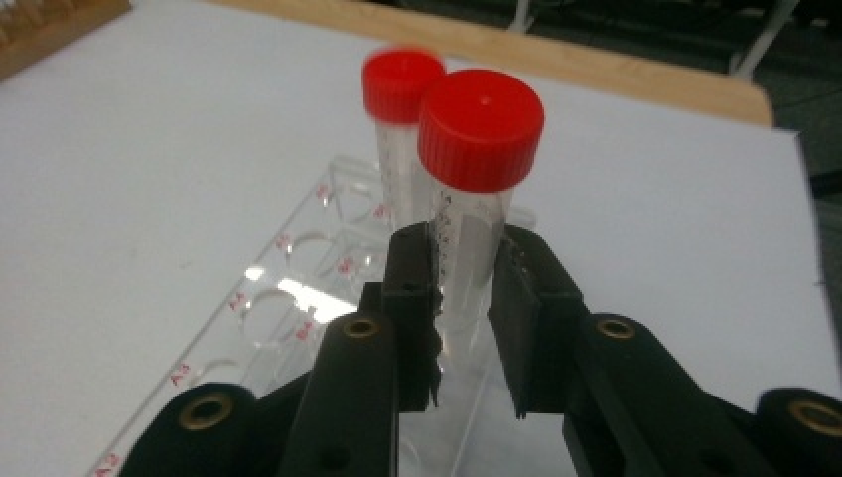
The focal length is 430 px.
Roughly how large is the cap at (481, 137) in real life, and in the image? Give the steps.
Physical span ≈ 1.8 cm
Opposite edges: (481, 70), (481, 191)
Span in the image = 191 - 70 = 121 px
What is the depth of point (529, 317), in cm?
7.7
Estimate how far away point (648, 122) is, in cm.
29.2
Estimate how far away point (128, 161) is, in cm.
26.9
